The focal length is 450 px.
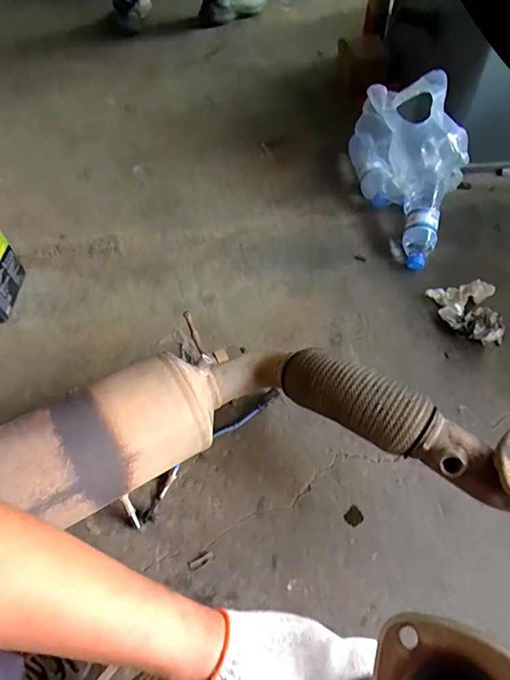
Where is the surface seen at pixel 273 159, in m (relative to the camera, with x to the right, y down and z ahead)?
(0.043, -0.424, 1.049)

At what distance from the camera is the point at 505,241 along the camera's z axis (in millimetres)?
904

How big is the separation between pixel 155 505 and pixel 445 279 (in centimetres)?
63.7

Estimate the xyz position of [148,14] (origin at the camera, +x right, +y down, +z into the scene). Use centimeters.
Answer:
(-36.2, -111.2, 152.2)

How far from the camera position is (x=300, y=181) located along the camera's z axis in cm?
103.9

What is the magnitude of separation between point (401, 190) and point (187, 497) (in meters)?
0.71

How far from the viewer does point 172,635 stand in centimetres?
29.6

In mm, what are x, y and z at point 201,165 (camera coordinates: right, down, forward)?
(-122, -396, 1013)

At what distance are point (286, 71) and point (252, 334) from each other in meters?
0.97

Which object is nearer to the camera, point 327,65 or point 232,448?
point 232,448

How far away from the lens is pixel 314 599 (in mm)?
546

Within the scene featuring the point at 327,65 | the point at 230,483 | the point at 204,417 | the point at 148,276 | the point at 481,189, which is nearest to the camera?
the point at 204,417

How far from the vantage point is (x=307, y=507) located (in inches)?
24.11

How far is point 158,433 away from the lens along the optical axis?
53.6cm

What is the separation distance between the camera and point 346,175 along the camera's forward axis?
40.24 inches

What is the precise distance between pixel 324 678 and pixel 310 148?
106.1cm

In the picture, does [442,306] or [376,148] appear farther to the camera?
[376,148]

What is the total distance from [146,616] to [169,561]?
11.92 inches

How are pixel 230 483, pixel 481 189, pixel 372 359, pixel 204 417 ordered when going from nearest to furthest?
pixel 204 417
pixel 230 483
pixel 372 359
pixel 481 189

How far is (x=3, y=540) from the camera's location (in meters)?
0.28

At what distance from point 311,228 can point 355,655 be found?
741 mm

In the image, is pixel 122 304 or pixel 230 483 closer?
pixel 230 483

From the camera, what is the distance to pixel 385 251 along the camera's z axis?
88.5 centimetres
